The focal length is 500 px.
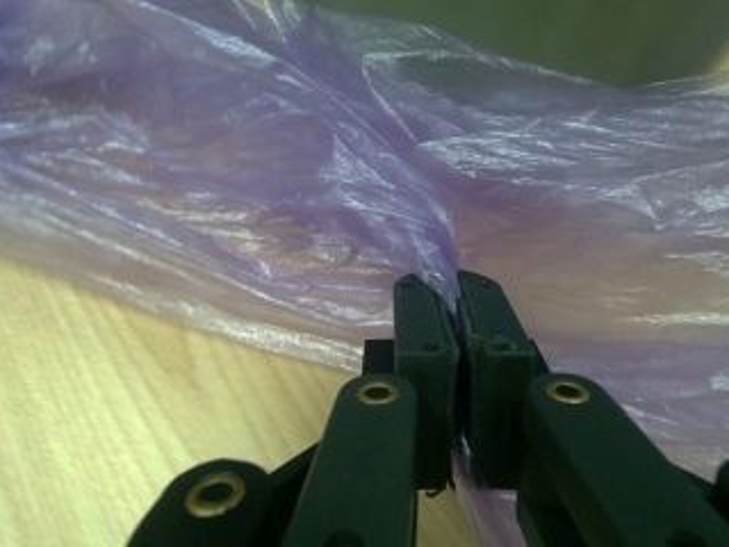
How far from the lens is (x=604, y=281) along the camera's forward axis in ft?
0.531

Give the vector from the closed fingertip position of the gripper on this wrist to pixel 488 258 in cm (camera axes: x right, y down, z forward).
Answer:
(2.5, -1.1, 5.2)

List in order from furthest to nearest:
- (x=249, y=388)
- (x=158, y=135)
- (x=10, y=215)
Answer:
(x=158, y=135), (x=10, y=215), (x=249, y=388)

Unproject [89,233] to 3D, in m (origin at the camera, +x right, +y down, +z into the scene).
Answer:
(-0.080, -0.012, 0.151)

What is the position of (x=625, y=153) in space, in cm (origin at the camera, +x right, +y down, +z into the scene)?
(10.0, -4.6, 18.3)

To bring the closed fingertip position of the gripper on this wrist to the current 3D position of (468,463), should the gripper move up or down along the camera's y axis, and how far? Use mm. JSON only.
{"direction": "down", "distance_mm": 25}

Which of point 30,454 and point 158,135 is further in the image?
point 158,135

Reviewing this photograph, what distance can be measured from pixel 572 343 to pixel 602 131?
9.1cm

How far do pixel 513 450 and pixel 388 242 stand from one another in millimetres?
78

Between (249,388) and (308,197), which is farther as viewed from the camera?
(308,197)

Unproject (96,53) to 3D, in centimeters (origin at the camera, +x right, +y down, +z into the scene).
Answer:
(-9.8, -8.1, 18.8)

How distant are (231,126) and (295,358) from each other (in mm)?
92

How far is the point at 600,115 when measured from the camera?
7.54 inches

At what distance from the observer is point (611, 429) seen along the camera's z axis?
0.059 m

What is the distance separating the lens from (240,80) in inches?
7.20

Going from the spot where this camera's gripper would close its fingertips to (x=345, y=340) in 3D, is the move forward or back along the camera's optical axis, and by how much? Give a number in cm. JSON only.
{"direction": "forward", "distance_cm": 2.4}

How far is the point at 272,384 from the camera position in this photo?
12.4cm

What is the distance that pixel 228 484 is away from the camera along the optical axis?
60mm

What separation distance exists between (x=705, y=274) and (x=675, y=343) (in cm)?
3.2

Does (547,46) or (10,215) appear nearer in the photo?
(10,215)

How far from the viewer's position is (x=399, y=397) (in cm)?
6.8

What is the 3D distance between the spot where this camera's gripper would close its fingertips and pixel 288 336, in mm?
46

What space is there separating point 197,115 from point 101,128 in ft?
0.108

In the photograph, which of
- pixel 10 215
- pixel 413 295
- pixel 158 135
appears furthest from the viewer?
pixel 158 135

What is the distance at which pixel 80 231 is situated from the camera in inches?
5.95

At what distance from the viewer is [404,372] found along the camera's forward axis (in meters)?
0.077

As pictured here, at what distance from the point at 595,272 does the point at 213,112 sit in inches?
5.70
